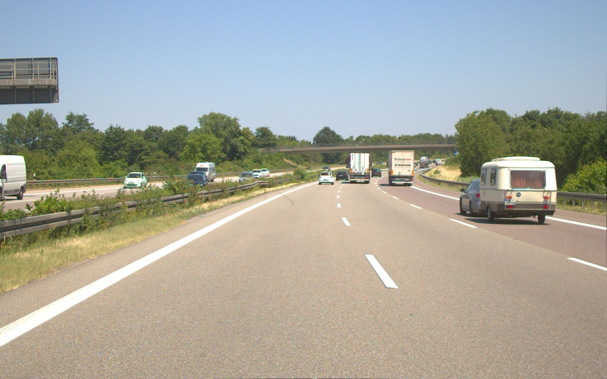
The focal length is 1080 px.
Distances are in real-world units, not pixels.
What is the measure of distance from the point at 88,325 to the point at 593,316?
540cm

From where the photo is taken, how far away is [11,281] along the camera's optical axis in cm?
1444

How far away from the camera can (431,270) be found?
57.1ft

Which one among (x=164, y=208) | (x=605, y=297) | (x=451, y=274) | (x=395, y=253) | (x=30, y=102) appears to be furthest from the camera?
(x=30, y=102)

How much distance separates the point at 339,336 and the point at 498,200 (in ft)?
88.6

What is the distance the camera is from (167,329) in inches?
416

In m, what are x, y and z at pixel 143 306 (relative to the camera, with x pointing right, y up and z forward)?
(-1.80, -1.37, 12.39)

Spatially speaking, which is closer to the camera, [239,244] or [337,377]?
[337,377]

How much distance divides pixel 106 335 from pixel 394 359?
9.20 ft

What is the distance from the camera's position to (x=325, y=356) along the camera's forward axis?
9.04m

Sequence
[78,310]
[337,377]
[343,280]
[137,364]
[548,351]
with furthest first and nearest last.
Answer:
[343,280] → [78,310] → [548,351] → [137,364] → [337,377]

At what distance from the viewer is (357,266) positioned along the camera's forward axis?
17864 mm

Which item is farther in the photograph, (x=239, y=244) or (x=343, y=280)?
(x=239, y=244)

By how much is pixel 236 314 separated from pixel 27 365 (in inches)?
139

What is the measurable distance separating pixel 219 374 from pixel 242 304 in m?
4.37

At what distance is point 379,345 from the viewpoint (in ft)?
31.7

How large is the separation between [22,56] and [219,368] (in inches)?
2429

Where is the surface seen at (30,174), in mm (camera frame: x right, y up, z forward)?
(-15228, 649, 60829)

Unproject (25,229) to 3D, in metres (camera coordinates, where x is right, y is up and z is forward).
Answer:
(-5.03, -0.79, 19.76)

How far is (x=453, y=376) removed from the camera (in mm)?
8200

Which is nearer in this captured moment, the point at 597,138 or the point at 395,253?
the point at 395,253

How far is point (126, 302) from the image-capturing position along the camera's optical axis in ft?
41.9

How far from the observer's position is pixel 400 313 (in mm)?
11971
